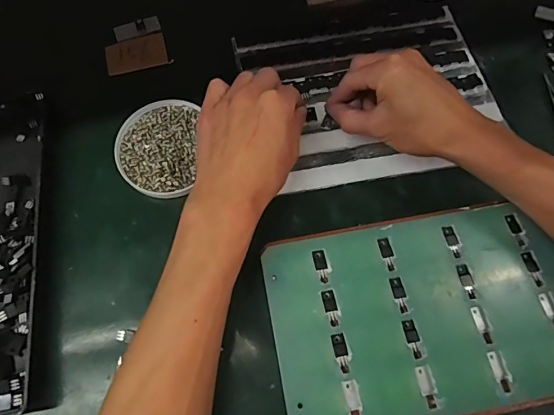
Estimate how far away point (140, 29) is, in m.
0.48
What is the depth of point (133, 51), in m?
0.46
